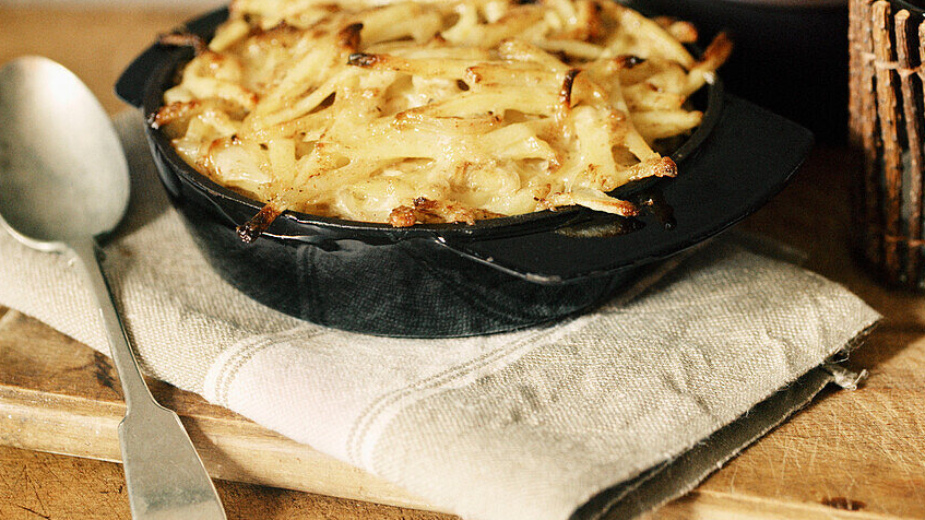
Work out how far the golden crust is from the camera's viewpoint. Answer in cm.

64.4 centimeters

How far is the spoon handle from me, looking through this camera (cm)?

60.2 centimeters

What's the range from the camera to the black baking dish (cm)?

59.0 centimeters

